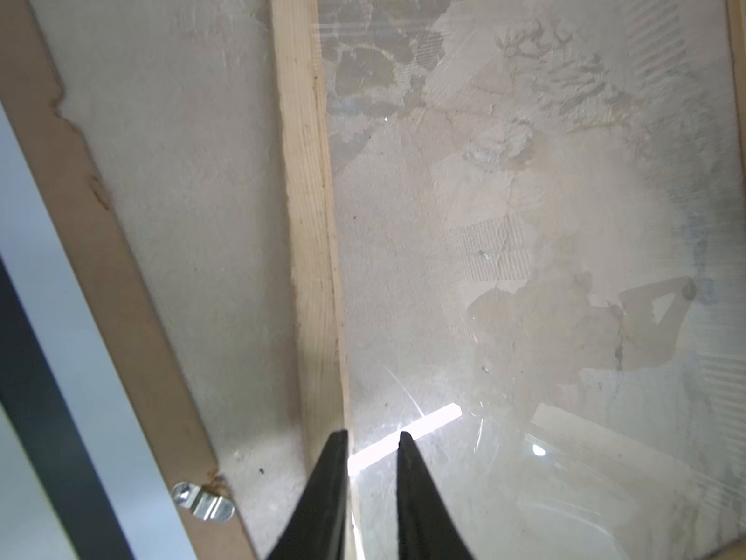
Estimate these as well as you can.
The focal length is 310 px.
Work out how far the brown backing board seen at (7, 36) is from the camera's viewpoint.
a. 4.2 inches
b. 2.2 inches
c. 7.8 inches
a. 4.2 inches
Work out how far the pane is from the camera's viewpoint.
a. 4.5 inches
b. 2.1 inches
c. 6.6 inches
d. 3.0 inches
c. 6.6 inches
Before grasping the pane, does the gripper need to go left?
a. Yes
b. No
b. No
Does the end effector need a leftward or rightward shift to align with the brown backing board seen at (7, 36)?
a. right
b. left
b. left
Wrist camera view: which way, up or down, to aim the gripper at the brown backing board seen at (7, 36)?
a. down
b. up
b. up
